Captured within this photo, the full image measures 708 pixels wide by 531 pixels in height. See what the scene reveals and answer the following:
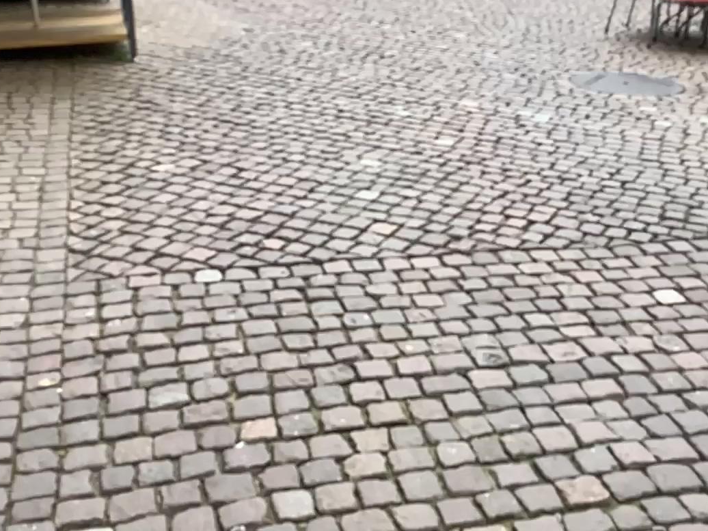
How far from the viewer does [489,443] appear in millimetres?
2662

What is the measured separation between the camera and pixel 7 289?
3571 millimetres

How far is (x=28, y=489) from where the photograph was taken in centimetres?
254

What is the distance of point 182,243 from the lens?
394 cm

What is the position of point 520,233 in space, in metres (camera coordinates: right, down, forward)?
(0.63, -0.12, 4.07)

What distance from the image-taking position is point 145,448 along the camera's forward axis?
2687mm

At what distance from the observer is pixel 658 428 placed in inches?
107

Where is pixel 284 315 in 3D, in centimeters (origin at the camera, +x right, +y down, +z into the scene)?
(-21, 15, 337)

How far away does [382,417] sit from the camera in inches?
110

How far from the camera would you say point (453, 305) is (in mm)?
3431

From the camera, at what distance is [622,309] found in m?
3.41

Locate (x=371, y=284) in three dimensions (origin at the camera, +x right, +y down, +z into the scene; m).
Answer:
(0.06, 0.06, 3.58)
